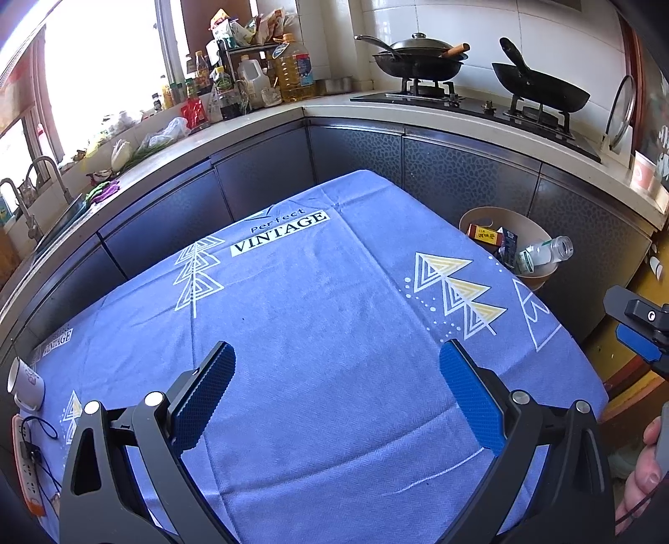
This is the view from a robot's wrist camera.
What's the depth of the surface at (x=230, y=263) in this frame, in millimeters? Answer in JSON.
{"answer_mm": 383}
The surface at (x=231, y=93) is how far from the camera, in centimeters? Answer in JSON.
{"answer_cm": 85}
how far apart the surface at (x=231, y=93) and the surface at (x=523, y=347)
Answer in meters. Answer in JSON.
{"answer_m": 1.25}
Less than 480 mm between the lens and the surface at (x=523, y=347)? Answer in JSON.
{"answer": true}
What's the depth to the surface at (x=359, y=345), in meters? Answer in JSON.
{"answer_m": 0.27}
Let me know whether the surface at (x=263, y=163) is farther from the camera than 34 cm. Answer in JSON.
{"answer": true}
